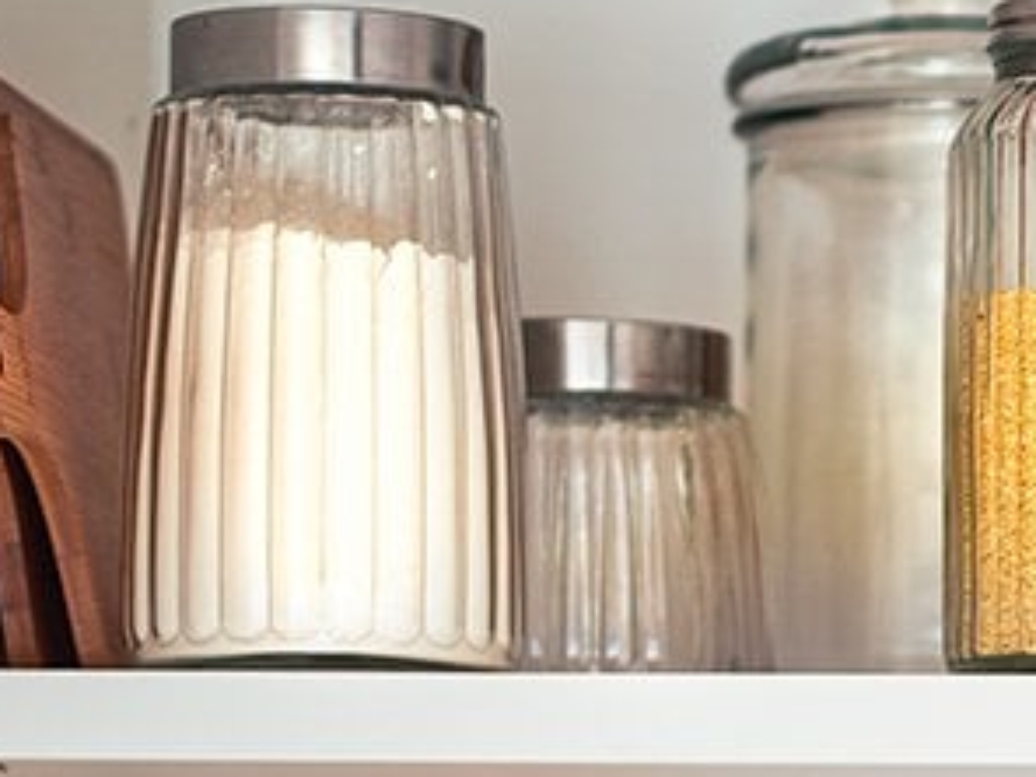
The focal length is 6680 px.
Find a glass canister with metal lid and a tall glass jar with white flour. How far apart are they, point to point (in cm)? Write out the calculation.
Glass canister with metal lid: at (862, 292), depth ≈ 262.0 cm
Tall glass jar with white flour: at (323, 351), depth ≈ 240.6 cm
Offset across the image ≈ 19.1 cm
Depth offset = 262.0 - 240.6 = 21.4 cm
Distance = sqrt(offset across the image^2 + depth offset^2) = sqrt(19.1^2 + 21.4^2) = 28.7 cm
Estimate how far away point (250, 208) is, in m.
2.425
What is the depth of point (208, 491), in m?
2.404
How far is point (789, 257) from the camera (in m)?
2.637
